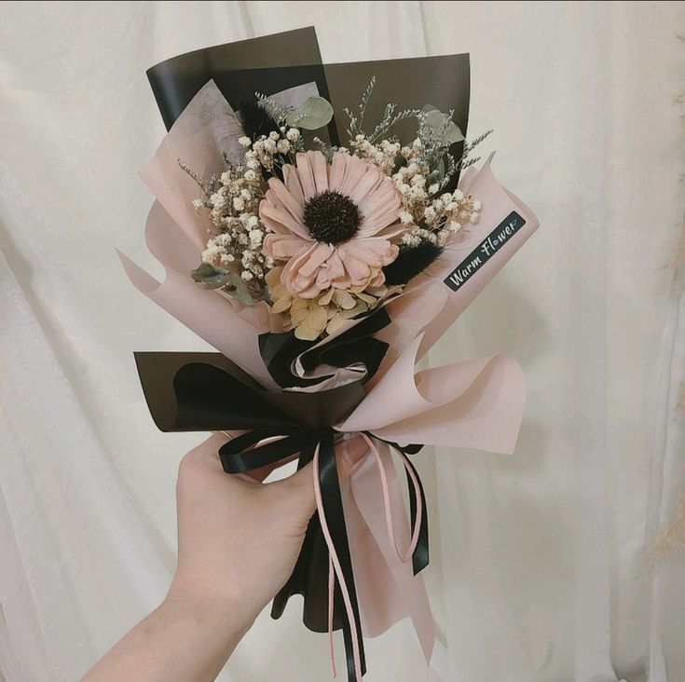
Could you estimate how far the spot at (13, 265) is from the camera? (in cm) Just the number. 68.5
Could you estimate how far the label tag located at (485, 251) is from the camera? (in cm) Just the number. 56.5
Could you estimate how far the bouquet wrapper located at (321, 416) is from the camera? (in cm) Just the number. 56.2
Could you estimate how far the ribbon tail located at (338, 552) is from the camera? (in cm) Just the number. 56.7
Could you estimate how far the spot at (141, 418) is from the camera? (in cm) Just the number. 74.0
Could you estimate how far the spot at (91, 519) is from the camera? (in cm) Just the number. 72.9
